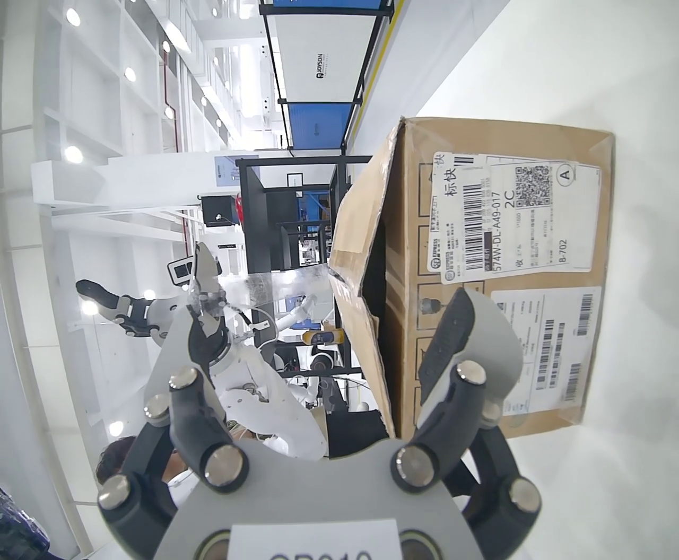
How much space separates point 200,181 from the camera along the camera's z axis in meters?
3.482

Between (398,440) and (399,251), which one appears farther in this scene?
(399,251)

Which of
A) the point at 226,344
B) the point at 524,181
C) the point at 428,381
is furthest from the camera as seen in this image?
the point at 226,344

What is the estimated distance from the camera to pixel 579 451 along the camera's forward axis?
0.678 ft

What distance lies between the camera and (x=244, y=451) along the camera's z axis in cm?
6.1

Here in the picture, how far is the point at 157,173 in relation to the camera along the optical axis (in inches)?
134.67

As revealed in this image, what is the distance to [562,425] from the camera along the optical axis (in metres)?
0.203

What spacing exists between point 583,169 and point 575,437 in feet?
0.740

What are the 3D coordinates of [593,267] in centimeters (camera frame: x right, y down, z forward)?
(19.8, -1.1, 18.0)

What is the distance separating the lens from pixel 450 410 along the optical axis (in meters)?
0.066

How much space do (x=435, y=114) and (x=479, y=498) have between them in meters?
0.500

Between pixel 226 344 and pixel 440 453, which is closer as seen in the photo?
pixel 440 453

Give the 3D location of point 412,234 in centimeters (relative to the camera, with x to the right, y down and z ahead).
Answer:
(5.4, -3.1, 16.7)

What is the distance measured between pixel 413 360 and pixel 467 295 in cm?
10.6

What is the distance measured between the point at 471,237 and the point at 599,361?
15.4 centimetres

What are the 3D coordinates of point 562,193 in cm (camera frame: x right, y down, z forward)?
(16.2, -6.3, 16.8)

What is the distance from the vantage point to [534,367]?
0.191 m

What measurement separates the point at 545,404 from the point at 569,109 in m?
0.243

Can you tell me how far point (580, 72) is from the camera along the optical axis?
0.571 feet

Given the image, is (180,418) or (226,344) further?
(226,344)

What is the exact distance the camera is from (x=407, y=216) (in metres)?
0.165

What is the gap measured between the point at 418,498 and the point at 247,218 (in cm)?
90.6

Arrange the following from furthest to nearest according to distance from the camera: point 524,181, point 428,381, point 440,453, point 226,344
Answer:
point 226,344, point 524,181, point 428,381, point 440,453
